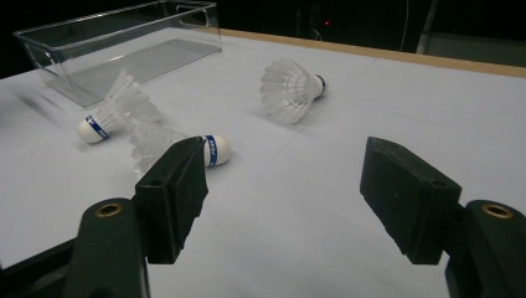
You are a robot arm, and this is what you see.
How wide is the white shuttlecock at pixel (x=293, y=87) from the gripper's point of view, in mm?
It's about 58 millimetres across.

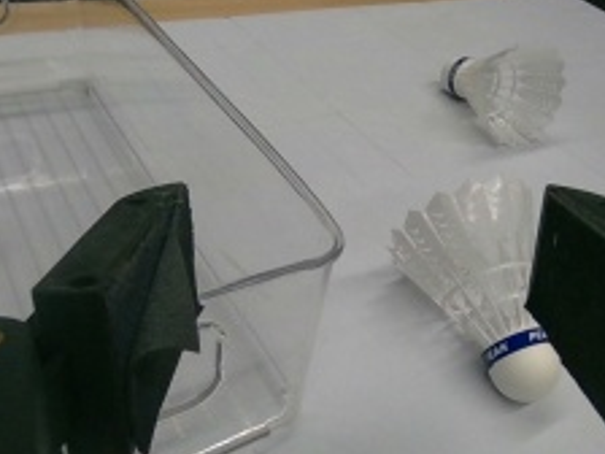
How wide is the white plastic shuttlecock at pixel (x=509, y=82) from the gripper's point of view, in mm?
It's about 64 millimetres across.

